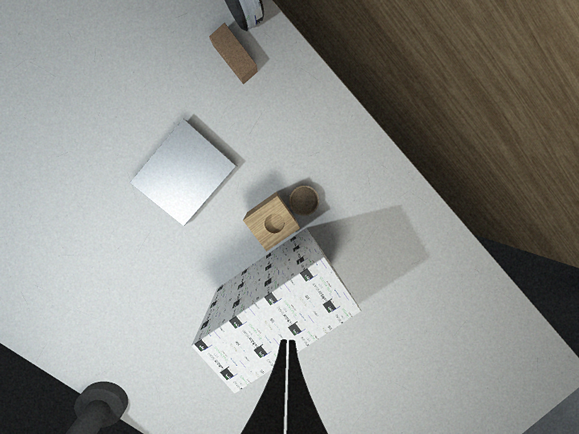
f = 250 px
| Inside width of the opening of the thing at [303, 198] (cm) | 4.8 |
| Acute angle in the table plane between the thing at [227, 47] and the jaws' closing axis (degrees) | 49 |
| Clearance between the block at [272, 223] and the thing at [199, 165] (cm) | 6.5 |
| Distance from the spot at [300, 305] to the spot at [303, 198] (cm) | 19.6 |
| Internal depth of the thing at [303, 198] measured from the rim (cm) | 1.3 |
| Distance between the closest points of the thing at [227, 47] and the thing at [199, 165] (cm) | 10.6 |
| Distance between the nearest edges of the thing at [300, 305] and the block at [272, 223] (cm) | 2.4 |
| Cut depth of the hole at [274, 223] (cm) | 1.3 |
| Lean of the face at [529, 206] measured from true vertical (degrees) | 0 |
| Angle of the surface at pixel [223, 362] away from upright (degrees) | 90 |
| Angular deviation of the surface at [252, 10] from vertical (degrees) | 26 |
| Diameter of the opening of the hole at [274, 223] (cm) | 3.1 |
